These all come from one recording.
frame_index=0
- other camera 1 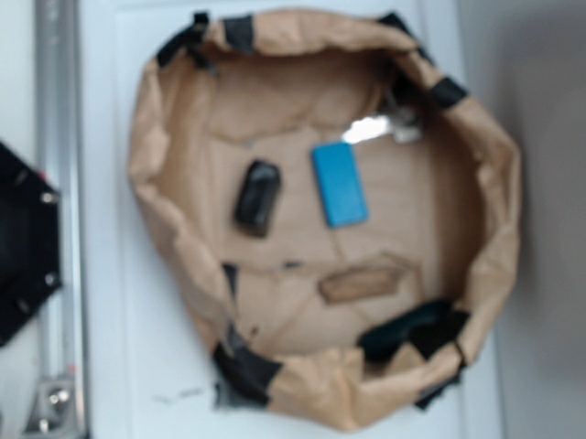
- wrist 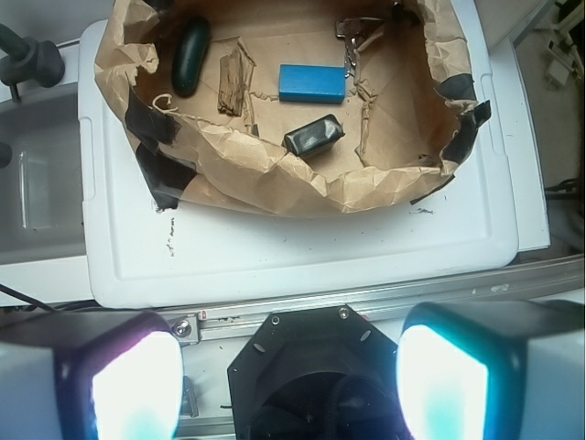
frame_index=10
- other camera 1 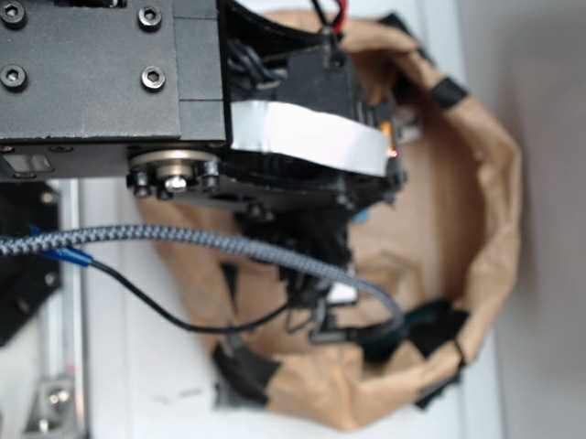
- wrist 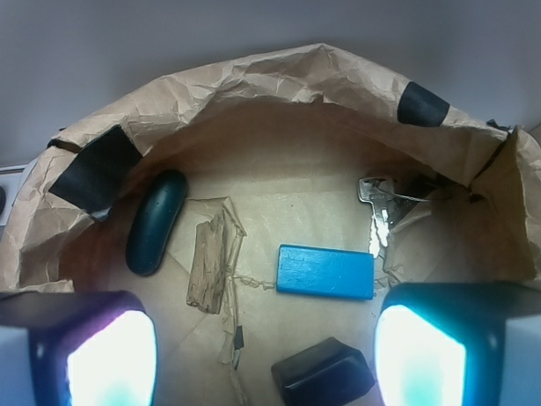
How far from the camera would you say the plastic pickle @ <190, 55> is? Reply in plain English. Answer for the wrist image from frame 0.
It's 27.6 cm away.
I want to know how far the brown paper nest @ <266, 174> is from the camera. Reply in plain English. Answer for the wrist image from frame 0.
I'd estimate 17.4 cm.
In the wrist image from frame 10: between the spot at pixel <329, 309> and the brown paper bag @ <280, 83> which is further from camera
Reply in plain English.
The spot at pixel <329, 309> is the farther one.
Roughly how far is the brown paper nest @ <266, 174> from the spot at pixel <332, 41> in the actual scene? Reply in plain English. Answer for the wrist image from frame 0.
They're about 20.2 cm apart.
